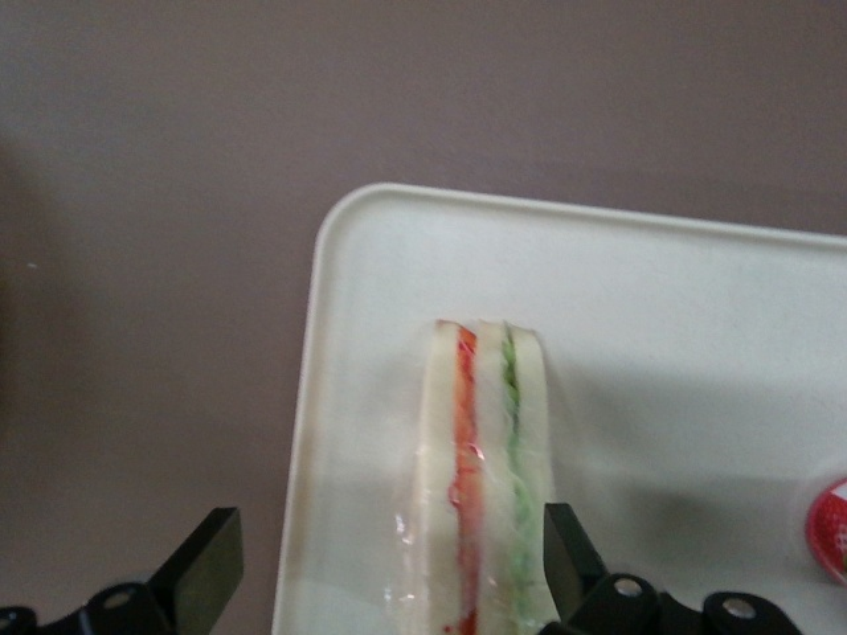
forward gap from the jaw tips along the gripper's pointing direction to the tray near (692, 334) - 64 mm
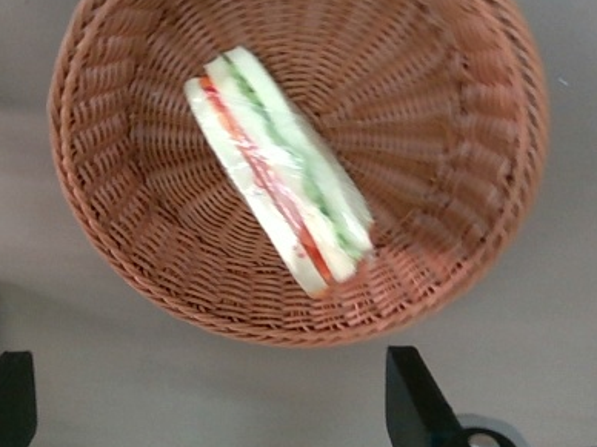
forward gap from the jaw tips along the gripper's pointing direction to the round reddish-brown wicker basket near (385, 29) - 228 mm
